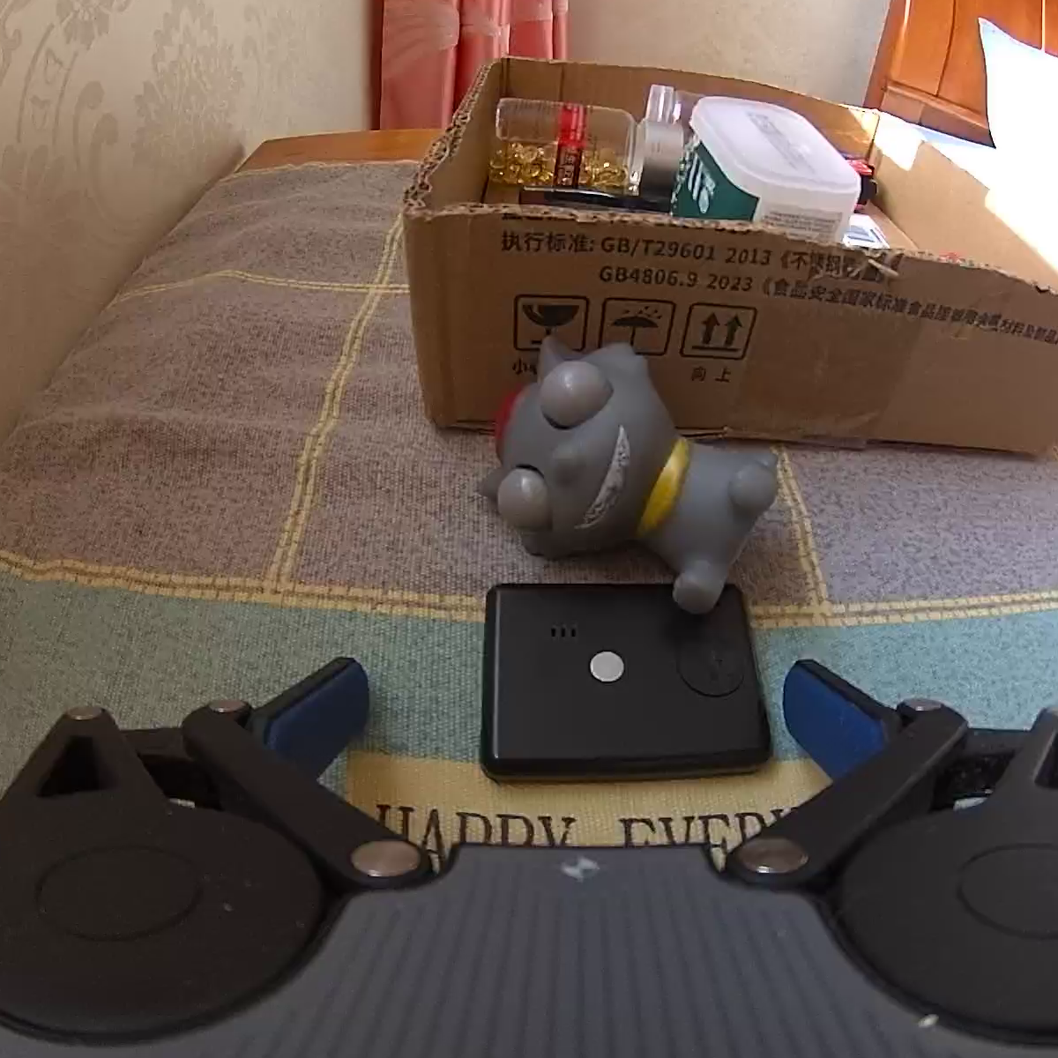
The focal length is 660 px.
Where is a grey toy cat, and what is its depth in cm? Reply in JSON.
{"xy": [598, 468], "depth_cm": 15.0}
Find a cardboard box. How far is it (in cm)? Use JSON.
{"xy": [956, 337], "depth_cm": 18.3}
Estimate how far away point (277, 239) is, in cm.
27.8
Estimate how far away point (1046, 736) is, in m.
0.073
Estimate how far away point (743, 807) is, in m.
0.143
